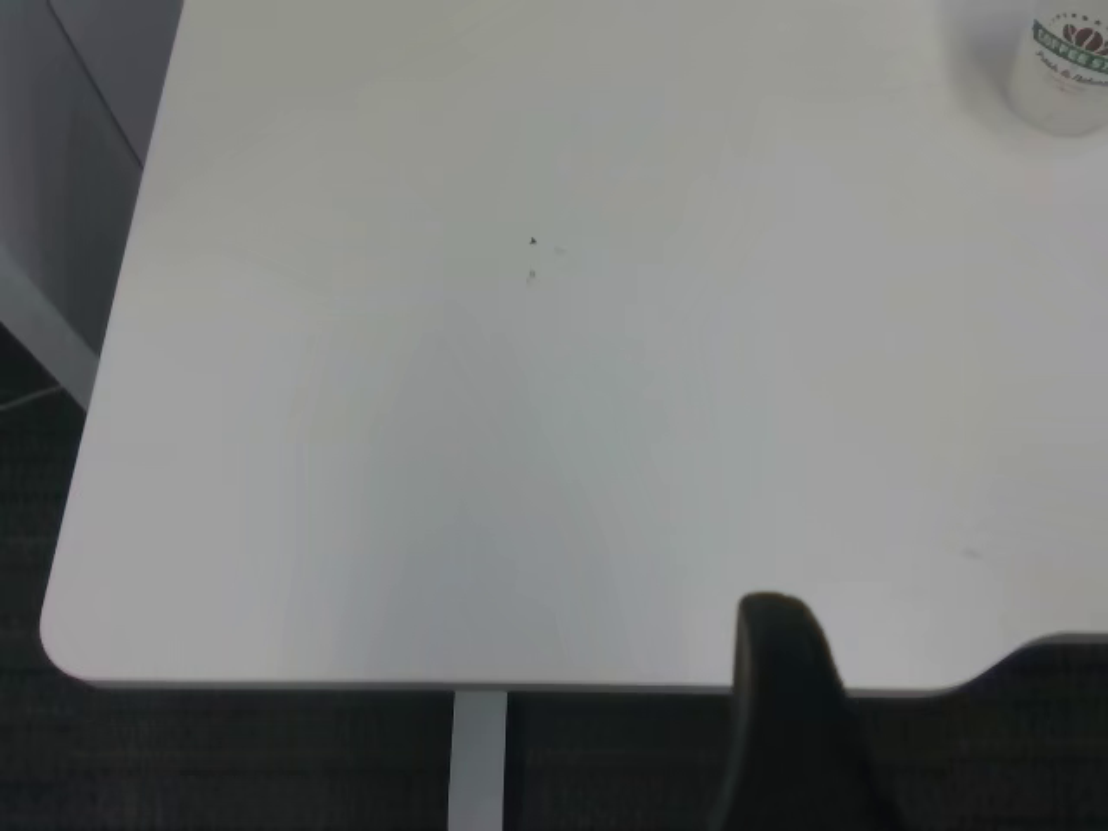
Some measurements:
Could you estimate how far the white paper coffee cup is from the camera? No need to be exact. 22 inches.
